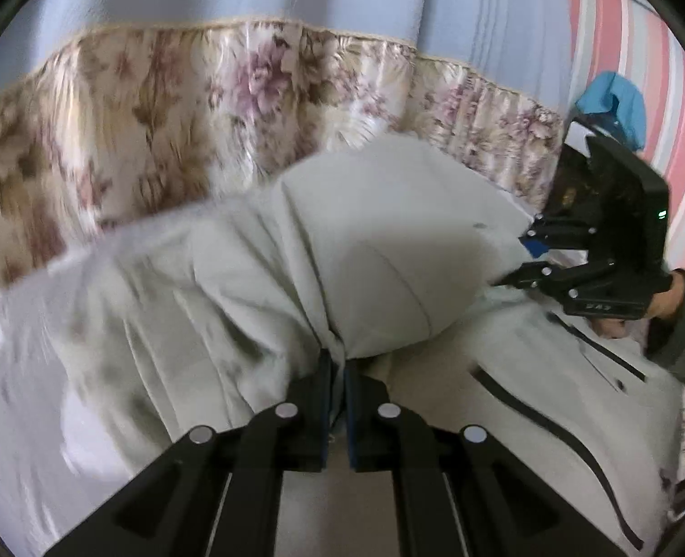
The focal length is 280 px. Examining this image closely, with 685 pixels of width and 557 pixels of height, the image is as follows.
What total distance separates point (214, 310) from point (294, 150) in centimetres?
41.1

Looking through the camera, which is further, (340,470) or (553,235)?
(553,235)

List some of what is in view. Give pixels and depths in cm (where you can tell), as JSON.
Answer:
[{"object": "pink striped wall", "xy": [643, 76]}, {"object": "large cream hooded jacket", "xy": [539, 393], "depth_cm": 16.6}, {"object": "floral curtain", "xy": [153, 135], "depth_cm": 27.6}]

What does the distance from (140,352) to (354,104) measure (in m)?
0.52

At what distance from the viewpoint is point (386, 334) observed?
0.15 m

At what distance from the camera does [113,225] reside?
0.25 meters

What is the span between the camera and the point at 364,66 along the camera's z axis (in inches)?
16.06

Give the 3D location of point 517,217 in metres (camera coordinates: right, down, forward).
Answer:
(0.151, -0.053, 0.204)

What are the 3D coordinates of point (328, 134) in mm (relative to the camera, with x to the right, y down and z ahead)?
(-27, -286, 506)

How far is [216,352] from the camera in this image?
14.0 centimetres

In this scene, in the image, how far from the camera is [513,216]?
0.20m

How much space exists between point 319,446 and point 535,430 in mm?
173

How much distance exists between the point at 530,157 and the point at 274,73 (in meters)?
0.85

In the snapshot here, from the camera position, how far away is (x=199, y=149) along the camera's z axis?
373mm

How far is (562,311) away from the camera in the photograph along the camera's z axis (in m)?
0.24

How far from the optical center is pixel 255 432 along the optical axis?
66 mm

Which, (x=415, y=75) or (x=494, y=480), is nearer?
(x=494, y=480)

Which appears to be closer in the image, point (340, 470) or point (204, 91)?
point (340, 470)
